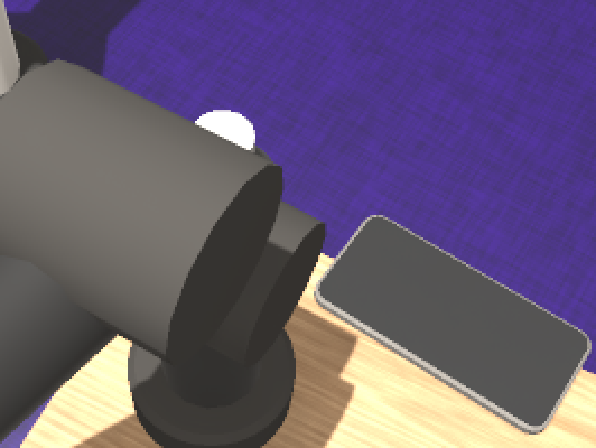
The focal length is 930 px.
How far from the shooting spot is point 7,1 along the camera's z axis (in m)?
0.633

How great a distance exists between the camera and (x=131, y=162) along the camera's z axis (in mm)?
246

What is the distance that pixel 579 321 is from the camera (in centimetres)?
53.3

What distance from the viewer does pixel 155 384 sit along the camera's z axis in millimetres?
454

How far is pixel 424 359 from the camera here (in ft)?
1.649

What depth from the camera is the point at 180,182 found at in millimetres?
243

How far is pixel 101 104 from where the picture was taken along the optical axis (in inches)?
10.14

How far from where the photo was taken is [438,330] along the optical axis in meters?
0.513
